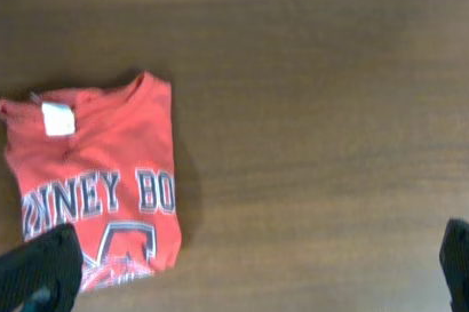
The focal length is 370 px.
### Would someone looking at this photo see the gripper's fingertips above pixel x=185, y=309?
yes

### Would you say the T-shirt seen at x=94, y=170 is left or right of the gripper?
left

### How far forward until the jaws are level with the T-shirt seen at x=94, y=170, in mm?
~258 mm

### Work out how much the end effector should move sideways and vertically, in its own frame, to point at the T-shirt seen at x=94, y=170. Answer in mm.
left 182 mm, then down 162 mm

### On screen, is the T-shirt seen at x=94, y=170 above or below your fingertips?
above

